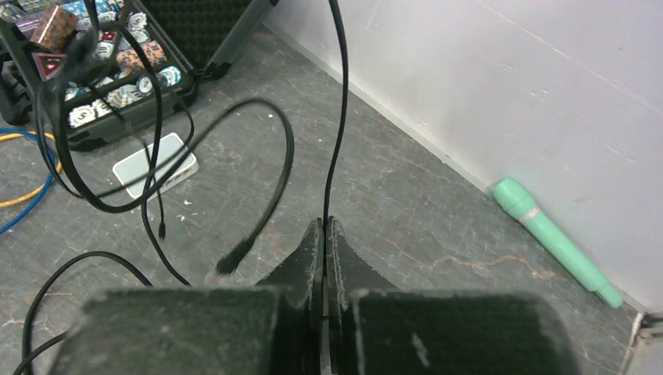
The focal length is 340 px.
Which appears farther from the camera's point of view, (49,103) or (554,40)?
(49,103)

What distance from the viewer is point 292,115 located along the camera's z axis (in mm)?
596

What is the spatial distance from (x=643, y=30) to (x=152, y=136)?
63.4cm

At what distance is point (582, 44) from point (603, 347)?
408 mm

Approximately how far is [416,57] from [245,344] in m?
0.560

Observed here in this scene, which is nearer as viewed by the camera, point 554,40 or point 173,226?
point 554,40

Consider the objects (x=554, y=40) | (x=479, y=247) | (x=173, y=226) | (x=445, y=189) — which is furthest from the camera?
(x=445, y=189)

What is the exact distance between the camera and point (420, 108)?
0.586 meters

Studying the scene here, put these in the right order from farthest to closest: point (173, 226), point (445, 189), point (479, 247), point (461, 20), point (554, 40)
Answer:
point (445, 189), point (479, 247), point (173, 226), point (461, 20), point (554, 40)

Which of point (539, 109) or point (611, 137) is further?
point (539, 109)

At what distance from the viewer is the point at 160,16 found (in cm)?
59.7

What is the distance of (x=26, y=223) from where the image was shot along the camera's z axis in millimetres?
462

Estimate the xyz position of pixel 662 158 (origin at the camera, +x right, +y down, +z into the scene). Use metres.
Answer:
(0.376, -0.034, 0.380)

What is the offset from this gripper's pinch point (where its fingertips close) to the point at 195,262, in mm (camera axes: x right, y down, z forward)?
(-182, 84, 313)

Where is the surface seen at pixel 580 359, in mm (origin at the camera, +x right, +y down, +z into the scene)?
(343, 234, 458)

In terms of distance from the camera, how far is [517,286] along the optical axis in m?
0.496

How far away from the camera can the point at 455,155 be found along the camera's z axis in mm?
588

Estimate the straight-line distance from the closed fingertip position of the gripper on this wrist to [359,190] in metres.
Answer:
0.395

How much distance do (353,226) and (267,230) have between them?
5.04 inches

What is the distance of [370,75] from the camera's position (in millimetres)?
622

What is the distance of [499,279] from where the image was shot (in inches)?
19.60

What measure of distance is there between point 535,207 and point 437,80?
0.812 ft

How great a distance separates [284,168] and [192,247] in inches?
7.02

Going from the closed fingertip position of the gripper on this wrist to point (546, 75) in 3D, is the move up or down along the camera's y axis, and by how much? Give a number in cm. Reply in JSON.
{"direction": "up", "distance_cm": 15.6}

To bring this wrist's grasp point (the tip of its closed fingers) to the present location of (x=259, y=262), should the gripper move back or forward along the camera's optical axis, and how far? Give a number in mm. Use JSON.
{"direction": "forward", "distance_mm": 322}

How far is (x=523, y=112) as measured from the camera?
1.510 feet

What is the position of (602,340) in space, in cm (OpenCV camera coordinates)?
(38.5, 21.5, 47.4)
